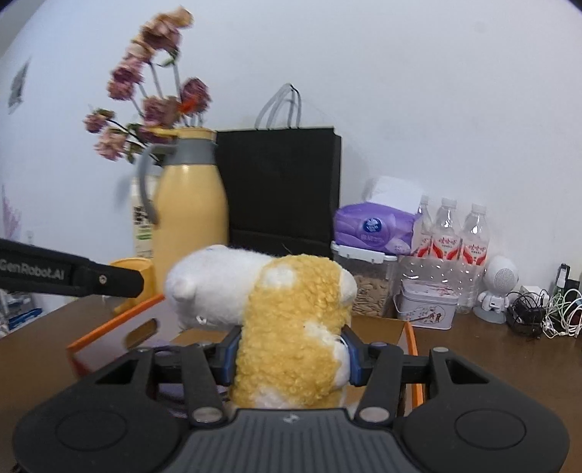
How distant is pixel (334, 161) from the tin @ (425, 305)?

I'd say 29.4 cm.

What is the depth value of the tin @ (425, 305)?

The tin @ (425, 305) sits about 44.2 cm away.

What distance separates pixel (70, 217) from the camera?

It's 91.2 cm away.

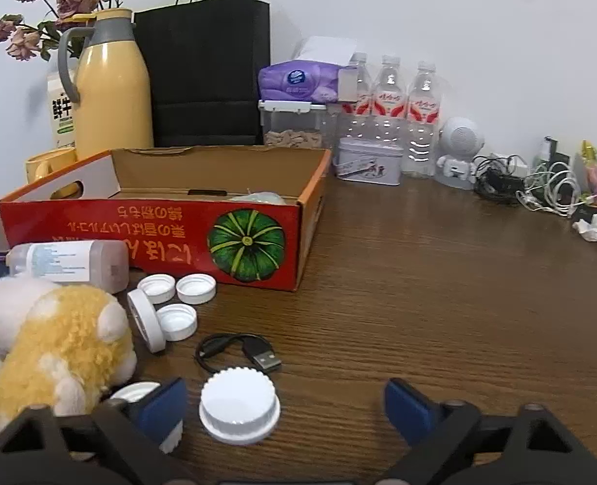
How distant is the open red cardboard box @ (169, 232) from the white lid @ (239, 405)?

I'd say 15.6 cm.

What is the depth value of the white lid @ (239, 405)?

The white lid @ (239, 405) sits about 15.9 cm away.

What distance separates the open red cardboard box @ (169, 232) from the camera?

It's 26.8 cm away.

